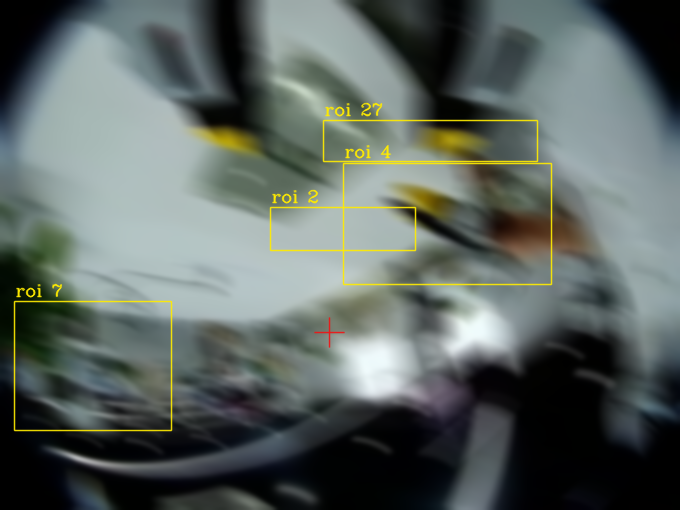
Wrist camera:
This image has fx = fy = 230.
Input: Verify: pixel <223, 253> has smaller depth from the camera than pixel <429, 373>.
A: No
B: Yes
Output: B: Yes
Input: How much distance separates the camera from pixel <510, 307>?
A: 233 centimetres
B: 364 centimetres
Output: B: 364 centimetres
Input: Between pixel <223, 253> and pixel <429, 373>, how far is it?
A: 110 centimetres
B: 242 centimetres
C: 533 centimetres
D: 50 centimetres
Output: C: 533 centimetres
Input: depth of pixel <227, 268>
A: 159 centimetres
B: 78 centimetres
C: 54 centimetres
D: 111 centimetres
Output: C: 54 centimetres
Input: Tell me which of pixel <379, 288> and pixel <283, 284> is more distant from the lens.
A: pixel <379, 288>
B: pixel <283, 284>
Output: A: pixel <379, 288>
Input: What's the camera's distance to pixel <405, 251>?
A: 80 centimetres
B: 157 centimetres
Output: A: 80 centimetres
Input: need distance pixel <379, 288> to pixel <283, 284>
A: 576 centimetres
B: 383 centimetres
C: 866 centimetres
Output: B: 383 centimetres
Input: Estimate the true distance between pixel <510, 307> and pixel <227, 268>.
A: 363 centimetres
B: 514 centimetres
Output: B: 514 centimetres
